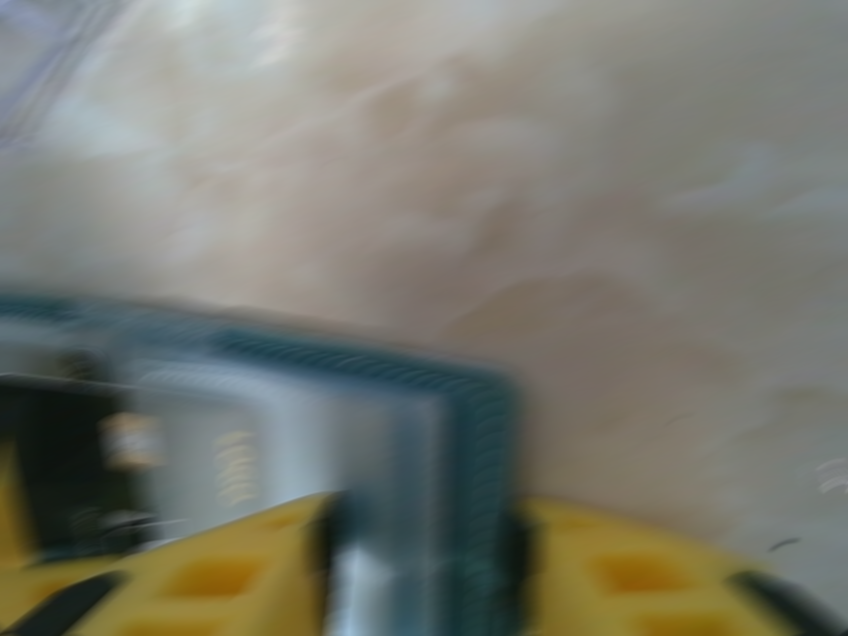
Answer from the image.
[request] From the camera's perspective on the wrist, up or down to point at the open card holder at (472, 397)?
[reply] up
